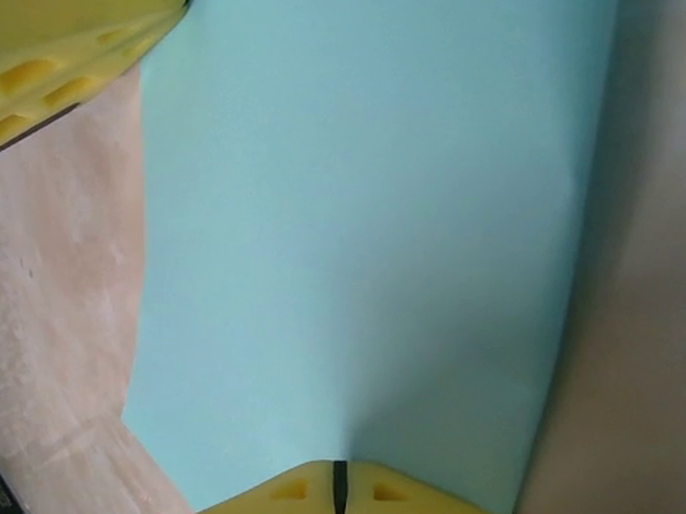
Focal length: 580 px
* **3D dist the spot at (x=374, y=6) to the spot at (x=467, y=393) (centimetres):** 5
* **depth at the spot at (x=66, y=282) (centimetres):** 18
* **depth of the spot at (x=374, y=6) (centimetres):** 7
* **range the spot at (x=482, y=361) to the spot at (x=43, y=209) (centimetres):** 16
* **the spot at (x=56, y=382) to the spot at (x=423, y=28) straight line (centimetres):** 21
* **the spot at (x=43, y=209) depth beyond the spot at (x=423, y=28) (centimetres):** 12
